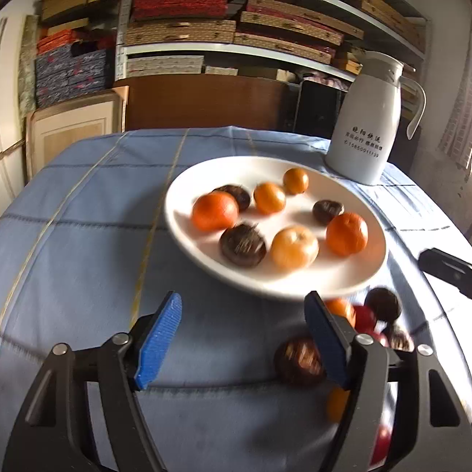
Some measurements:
Input: Would the small dark fruit at x=327, y=211 be in the half of this photo touching the neighbouring image if the neighbour went on the left?
Output: no
Input: Nudge the small dark fruit at x=327, y=211 a little leftward in the picture: are the big orange at x=214, y=211 and the small dark fruit at x=327, y=211 then further apart or closer together?
Output: closer together
Input: If the pale orange at x=295, y=247 were pushed straight toward the big orange at x=214, y=211, which way would it move from the camera's view, right or left?
Output: left
